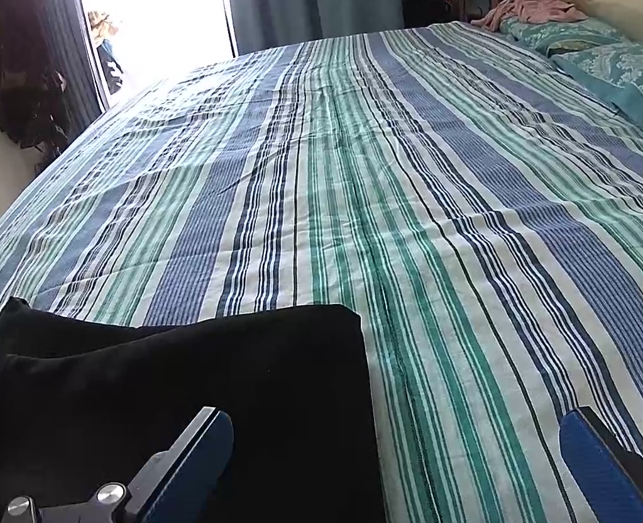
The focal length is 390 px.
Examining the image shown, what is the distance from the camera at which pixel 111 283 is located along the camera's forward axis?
351 millimetres

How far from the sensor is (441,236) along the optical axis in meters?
0.31

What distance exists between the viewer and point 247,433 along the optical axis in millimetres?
186

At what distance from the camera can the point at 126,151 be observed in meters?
0.73

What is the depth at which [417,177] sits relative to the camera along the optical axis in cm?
40.2

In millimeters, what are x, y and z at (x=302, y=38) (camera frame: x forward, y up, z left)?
(2047, 1330, 168)

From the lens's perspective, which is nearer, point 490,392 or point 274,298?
point 490,392

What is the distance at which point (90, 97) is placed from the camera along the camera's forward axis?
2.02 metres

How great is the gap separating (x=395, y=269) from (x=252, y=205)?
0.20m

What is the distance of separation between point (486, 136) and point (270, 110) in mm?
420

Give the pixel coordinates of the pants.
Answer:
[237, 432]

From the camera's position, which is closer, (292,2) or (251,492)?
(251,492)

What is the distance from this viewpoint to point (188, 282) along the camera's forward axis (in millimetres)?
320

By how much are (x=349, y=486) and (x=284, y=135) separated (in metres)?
0.52

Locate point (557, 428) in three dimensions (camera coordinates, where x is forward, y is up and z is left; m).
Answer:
(0.161, -0.087, -0.122)

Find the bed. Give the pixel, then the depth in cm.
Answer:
[514, 243], 28.1 cm

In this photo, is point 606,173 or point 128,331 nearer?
point 128,331

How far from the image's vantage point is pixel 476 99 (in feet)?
2.00

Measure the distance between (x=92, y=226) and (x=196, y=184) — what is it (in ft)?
0.54
